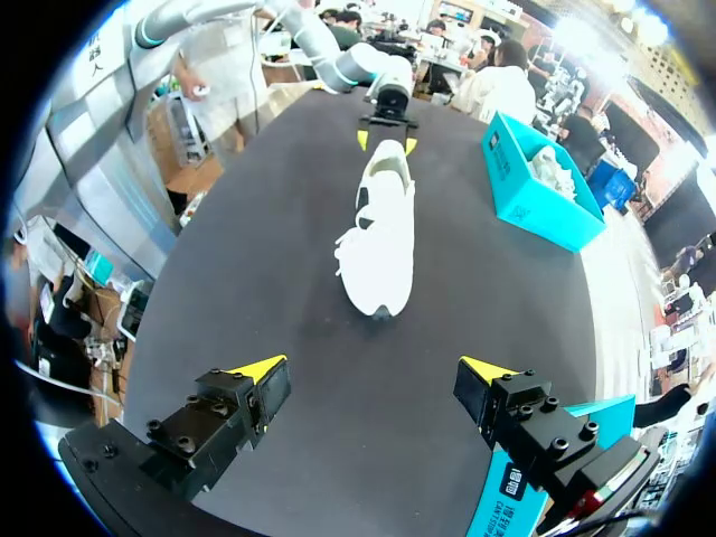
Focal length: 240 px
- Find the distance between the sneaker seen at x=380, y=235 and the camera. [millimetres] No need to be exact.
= 298
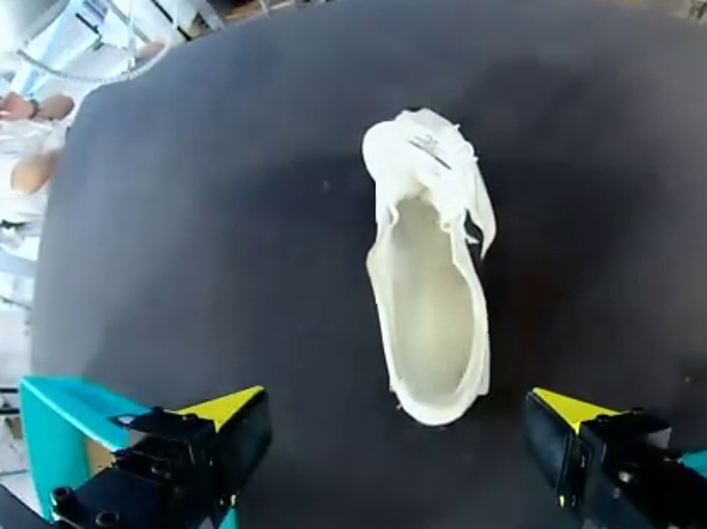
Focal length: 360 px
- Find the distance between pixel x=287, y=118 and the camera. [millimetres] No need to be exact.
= 439
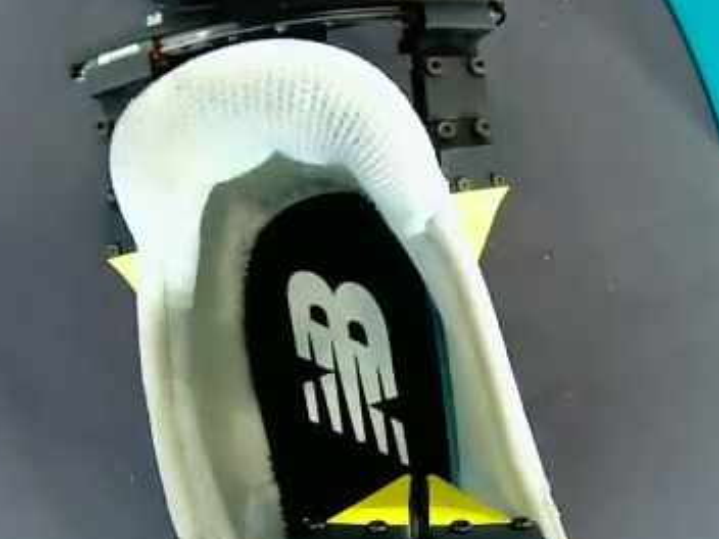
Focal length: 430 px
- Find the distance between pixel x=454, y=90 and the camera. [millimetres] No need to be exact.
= 119
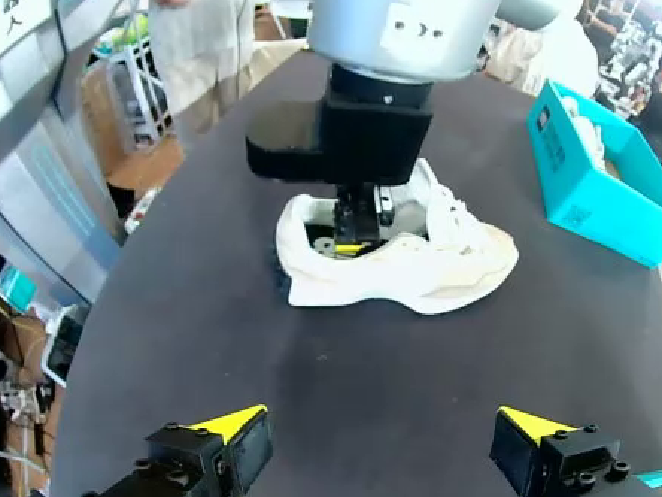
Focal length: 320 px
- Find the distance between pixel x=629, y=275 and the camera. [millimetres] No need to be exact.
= 381
